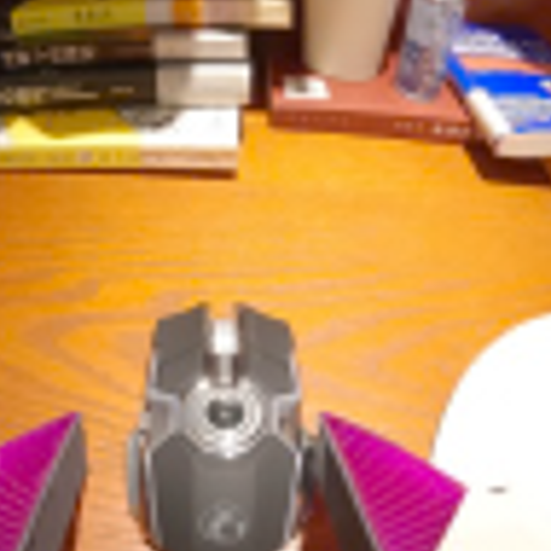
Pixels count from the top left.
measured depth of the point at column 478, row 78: 15.0 inches
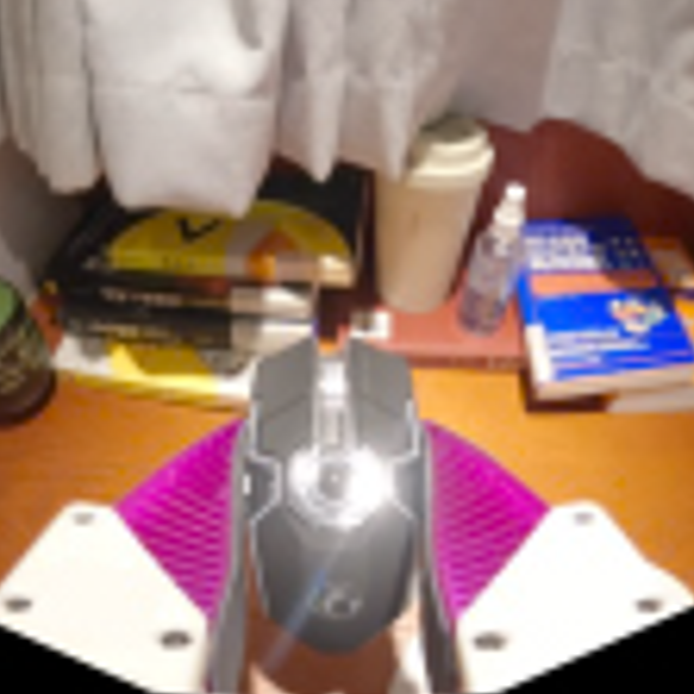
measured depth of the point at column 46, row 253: 20.5 inches
